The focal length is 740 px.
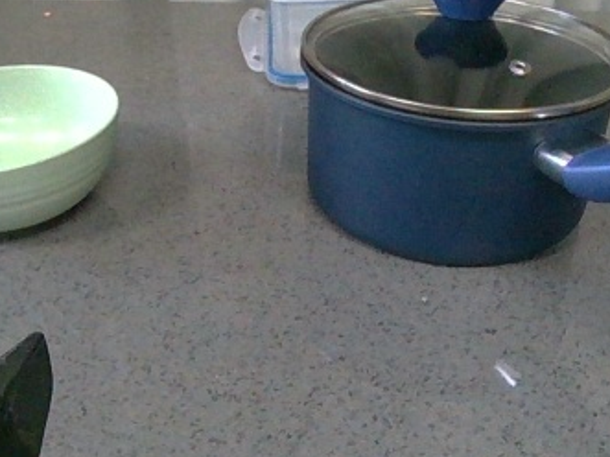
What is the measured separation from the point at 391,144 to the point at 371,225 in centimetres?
5.2

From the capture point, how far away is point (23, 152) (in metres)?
0.450

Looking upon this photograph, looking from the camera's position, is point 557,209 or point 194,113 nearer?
point 557,209

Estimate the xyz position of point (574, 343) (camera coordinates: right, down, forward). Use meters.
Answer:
(0.120, 0.051, 0.334)

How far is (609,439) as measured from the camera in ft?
0.950

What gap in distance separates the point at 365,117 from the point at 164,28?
1.263 feet

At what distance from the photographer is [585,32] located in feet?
1.309

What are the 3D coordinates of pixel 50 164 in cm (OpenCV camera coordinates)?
(-12.4, -3.1, 35.4)

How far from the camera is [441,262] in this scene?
0.376m

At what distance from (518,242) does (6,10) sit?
58.0cm

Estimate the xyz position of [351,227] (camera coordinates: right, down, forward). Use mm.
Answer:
(24, -1, 393)

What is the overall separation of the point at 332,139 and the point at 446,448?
0.533 ft

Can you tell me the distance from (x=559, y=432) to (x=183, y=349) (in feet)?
0.518

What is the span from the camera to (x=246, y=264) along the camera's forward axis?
14.81 inches

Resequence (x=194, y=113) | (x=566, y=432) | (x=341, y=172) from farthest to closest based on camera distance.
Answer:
1. (x=194, y=113)
2. (x=341, y=172)
3. (x=566, y=432)

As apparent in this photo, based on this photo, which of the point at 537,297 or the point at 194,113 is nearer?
the point at 537,297

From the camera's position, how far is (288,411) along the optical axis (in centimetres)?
29.7

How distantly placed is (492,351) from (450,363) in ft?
0.071

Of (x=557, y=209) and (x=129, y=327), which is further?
(x=557, y=209)

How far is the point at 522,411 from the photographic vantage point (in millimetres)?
300

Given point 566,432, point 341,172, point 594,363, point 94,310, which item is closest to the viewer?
point 566,432

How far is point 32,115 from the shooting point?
1.479 feet

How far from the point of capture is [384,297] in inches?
14.08
